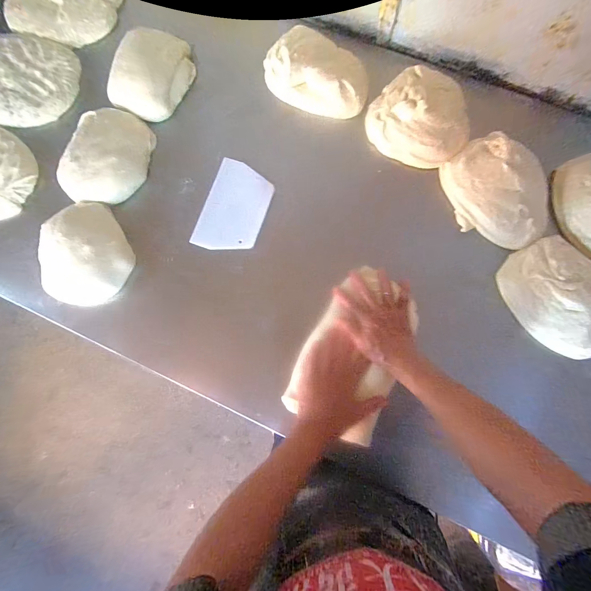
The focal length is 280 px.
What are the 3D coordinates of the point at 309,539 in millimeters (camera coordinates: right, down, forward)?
(19, 320, 370)

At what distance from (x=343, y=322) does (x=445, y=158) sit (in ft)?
1.24

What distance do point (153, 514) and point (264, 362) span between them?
1318 mm

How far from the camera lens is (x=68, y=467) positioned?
1.35 m

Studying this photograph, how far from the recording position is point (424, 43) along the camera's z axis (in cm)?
55.6

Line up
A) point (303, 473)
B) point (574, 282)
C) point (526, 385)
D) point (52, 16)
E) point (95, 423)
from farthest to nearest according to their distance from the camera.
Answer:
point (95, 423), point (52, 16), point (526, 385), point (574, 282), point (303, 473)

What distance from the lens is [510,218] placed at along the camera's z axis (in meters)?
0.49

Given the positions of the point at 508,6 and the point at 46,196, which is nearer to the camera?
the point at 508,6

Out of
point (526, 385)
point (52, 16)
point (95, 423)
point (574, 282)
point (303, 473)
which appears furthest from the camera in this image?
point (95, 423)

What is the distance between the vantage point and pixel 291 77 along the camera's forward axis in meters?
0.54

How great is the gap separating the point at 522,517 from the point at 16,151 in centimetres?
100.5

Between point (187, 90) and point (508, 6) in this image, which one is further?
point (187, 90)

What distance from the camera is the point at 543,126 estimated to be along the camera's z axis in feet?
1.92

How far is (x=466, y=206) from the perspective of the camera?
1.727 ft

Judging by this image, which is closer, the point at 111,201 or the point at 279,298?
the point at 111,201

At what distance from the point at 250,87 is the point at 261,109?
0.06 m

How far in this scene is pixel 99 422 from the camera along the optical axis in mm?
1356

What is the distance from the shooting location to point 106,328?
0.57 m

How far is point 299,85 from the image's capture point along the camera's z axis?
1.774 ft

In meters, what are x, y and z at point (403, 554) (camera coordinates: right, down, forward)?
(0.134, 0.321, 0.348)

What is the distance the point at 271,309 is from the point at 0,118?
701mm

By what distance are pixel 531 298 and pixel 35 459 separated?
2.00 m

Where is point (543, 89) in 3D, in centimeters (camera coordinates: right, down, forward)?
(47.3, -39.3, 53.8)
